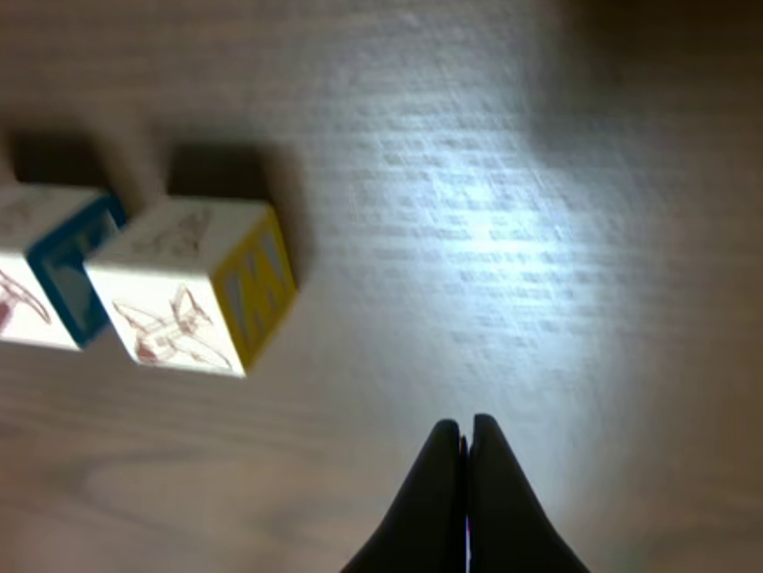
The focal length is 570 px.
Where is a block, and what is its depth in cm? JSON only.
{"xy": [4, 252], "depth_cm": 12.2}
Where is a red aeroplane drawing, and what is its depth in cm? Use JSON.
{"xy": [168, 339], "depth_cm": 12.5}
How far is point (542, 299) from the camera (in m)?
0.14
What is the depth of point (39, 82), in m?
0.13
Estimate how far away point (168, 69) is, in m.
0.12
